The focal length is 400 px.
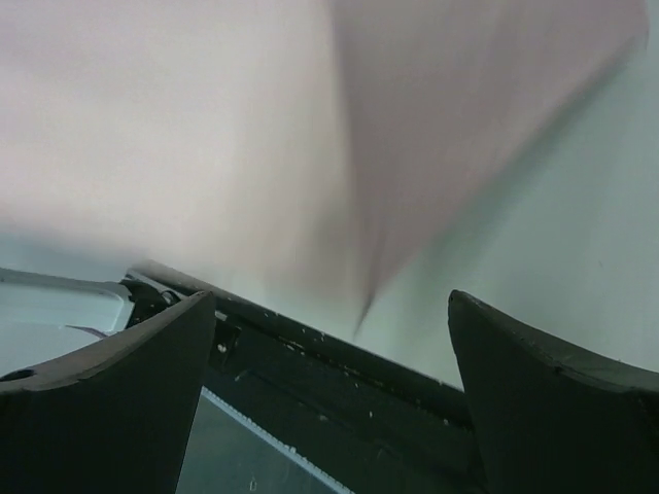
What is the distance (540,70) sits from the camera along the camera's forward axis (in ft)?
1.616

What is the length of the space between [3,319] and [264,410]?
1.103ft

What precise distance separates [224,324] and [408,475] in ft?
1.207

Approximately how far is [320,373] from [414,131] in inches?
14.26

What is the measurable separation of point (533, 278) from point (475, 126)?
216 mm

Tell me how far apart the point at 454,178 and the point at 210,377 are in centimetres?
48.2

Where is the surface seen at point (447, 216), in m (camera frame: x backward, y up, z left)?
(-0.506, 0.037, -0.143)

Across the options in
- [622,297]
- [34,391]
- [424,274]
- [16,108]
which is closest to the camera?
[34,391]

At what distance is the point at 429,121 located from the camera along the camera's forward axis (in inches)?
22.22

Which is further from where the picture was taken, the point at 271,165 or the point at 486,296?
the point at 271,165

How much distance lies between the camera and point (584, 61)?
0.463 meters

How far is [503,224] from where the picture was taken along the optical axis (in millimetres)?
462

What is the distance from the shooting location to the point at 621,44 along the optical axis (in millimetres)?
444

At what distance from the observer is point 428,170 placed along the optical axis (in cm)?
54.2

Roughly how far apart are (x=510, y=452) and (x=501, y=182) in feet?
1.409

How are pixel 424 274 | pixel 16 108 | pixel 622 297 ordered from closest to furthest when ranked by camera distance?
pixel 622 297 → pixel 424 274 → pixel 16 108

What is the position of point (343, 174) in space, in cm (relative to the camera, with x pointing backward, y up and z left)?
(-62.7, 11.2, -1.5)

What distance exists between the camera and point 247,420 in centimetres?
57.6

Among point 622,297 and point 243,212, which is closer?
point 622,297

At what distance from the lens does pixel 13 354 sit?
0.761 m

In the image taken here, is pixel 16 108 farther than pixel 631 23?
Yes

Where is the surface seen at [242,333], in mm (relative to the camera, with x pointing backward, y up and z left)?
(-636, -139, 145)

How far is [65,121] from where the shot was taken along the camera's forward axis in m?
0.751
